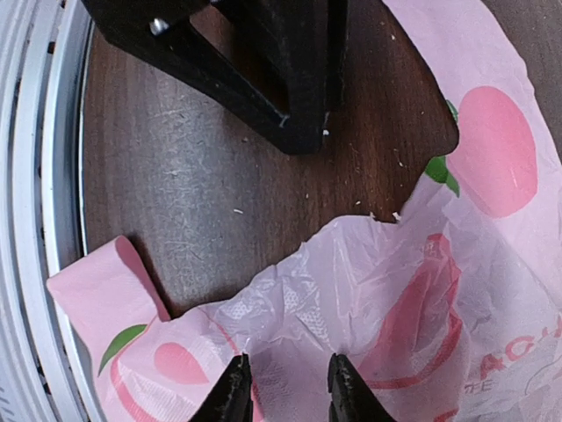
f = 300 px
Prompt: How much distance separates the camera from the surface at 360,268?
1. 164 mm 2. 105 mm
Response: 2.

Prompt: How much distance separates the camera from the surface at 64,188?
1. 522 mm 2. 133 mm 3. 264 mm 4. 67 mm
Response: 2.

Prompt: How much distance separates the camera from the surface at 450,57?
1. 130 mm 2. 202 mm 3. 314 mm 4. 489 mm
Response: 1.

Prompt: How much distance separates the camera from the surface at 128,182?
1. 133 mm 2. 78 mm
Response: 1.

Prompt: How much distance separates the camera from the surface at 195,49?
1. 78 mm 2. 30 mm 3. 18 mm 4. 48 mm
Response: 1.

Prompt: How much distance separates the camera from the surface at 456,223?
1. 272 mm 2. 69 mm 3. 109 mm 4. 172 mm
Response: 3.

